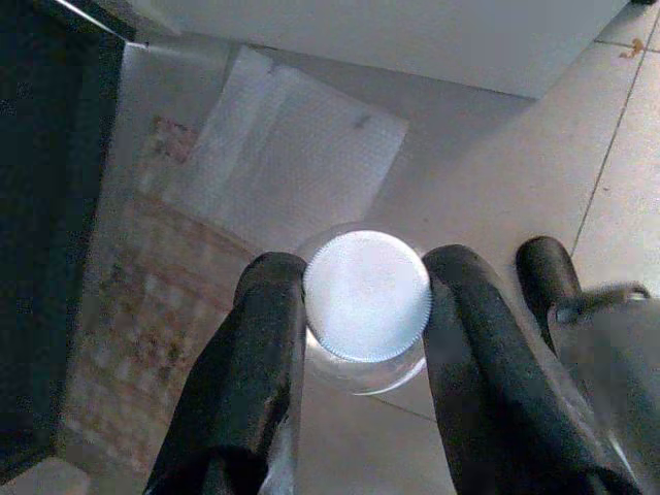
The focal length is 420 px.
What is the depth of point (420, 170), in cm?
60.4
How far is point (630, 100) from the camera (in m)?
0.531
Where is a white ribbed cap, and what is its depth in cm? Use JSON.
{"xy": [367, 284], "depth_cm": 9.0}
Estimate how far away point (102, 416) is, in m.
0.821
